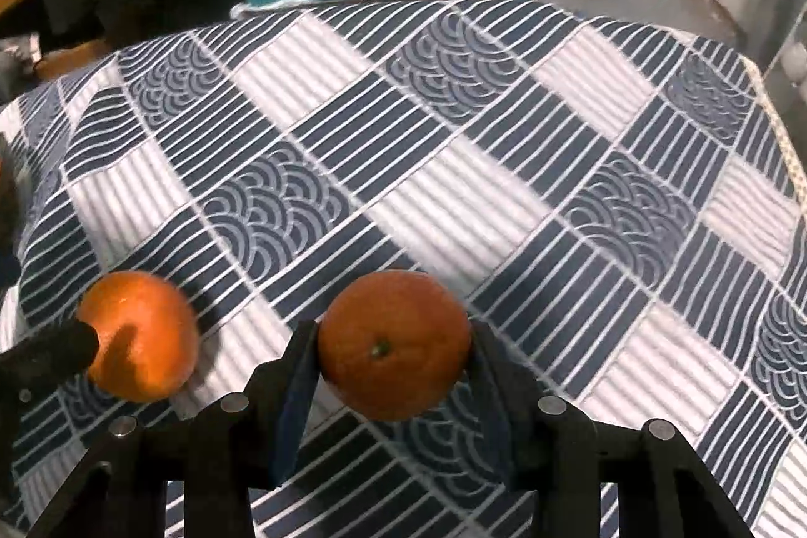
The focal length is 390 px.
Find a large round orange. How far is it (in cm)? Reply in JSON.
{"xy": [395, 333], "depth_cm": 9.5}
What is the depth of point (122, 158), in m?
0.22
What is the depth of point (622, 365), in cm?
15.8
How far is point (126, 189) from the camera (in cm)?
21.2
